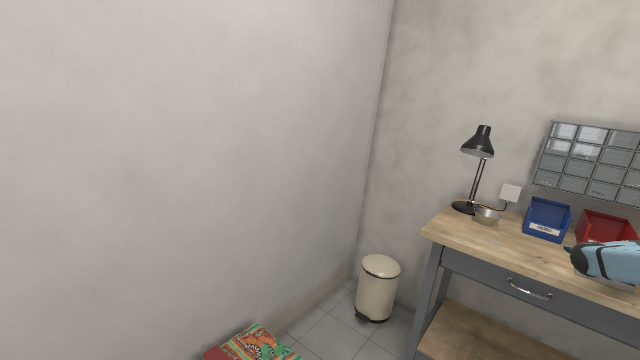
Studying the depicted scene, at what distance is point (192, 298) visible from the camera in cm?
116.8

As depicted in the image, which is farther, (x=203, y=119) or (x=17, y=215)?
(x=203, y=119)

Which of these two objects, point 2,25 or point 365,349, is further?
point 365,349

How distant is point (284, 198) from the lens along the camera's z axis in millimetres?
1454

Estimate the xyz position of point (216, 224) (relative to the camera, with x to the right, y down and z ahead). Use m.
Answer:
(-0.406, 0.174, 1.166)

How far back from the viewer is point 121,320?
3.159 feet

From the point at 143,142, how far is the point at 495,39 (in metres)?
1.659

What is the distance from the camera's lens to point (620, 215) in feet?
4.413

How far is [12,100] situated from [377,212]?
1.860 metres

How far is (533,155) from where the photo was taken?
1.500 m

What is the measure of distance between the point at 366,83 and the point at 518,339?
5.369 feet

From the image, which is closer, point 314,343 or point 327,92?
point 327,92

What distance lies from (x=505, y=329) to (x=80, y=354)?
6.308 ft

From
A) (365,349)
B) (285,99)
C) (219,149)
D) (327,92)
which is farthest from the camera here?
(365,349)

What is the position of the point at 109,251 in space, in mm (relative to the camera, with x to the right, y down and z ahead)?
(-621, 211, 878)

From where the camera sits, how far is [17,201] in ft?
2.260

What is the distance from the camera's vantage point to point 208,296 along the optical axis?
4.041 feet

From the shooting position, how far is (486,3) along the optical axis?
4.939 feet

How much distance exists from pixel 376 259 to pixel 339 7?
1.453 meters

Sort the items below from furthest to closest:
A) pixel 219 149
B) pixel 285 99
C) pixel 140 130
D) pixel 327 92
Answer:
1. pixel 327 92
2. pixel 285 99
3. pixel 219 149
4. pixel 140 130

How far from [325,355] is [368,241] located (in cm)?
82.2

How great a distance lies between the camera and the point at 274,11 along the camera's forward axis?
3.663ft

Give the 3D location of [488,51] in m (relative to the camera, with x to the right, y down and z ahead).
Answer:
(0.871, -0.664, 1.537)
